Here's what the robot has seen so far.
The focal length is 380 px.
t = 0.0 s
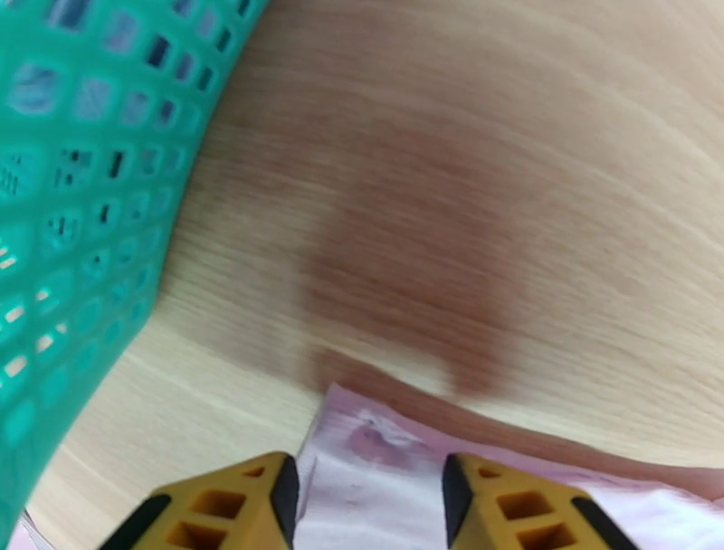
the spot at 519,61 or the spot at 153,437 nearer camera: the spot at 519,61
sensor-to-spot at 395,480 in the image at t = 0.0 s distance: 4.5 inches
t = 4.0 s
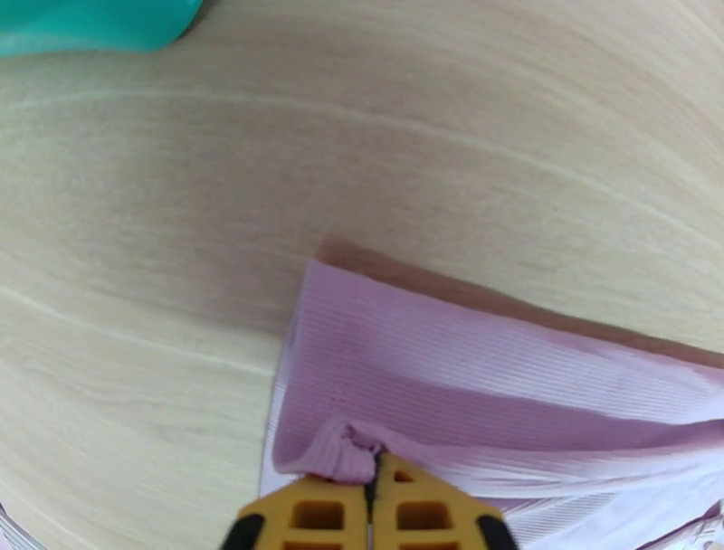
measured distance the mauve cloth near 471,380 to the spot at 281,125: 4.1 inches
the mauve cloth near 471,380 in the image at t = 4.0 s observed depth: 4.8 inches
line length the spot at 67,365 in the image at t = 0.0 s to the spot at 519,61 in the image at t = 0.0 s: 5.2 inches
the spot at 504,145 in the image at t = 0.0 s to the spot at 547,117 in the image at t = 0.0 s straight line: 0.6 inches
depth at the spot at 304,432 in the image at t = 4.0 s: 4.9 inches
